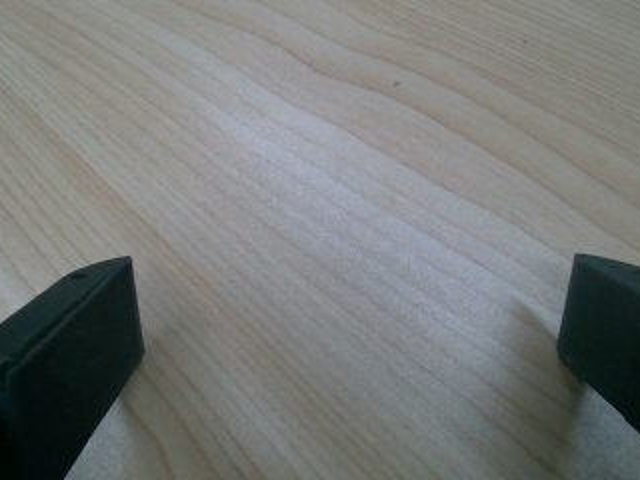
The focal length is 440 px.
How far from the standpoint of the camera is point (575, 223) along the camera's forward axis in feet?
0.369

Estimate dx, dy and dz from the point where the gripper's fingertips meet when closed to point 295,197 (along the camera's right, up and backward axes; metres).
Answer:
(-0.012, 0.018, -0.002)

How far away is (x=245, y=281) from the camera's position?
0.104m

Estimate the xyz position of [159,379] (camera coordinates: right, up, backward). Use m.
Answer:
(-0.035, -0.030, -0.093)

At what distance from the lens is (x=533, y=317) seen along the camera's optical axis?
0.332ft

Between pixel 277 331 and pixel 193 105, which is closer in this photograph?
pixel 277 331

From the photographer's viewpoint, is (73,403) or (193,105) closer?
(73,403)

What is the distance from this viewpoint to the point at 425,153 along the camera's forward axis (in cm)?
12.2

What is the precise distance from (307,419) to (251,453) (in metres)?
0.013

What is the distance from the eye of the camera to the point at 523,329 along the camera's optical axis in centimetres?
10.0

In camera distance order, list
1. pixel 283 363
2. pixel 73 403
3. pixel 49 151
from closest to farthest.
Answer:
1. pixel 73 403
2. pixel 283 363
3. pixel 49 151

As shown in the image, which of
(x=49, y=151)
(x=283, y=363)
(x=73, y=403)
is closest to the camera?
(x=73, y=403)

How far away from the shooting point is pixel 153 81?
132mm

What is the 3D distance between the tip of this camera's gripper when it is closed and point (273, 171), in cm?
3.2

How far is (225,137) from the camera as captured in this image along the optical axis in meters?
0.123

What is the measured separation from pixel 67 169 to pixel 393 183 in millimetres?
89

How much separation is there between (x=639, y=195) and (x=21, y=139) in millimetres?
171

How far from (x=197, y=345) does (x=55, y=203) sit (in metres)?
0.056

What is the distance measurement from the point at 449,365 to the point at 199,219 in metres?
0.069

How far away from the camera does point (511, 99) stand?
5.17 inches

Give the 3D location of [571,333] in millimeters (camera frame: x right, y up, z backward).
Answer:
(48, -18, -84)

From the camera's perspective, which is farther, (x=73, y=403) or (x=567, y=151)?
(x=567, y=151)

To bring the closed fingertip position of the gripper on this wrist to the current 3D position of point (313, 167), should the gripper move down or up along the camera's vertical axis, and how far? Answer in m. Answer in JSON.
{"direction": "up", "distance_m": 0.026}

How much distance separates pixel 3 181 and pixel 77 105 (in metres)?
0.030

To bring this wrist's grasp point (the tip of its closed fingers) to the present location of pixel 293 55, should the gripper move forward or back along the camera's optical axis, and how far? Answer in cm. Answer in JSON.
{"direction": "forward", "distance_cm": 2.5}

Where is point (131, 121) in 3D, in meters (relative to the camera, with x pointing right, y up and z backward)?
(-0.055, 0.035, -0.125)

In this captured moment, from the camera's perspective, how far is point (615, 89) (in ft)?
0.439
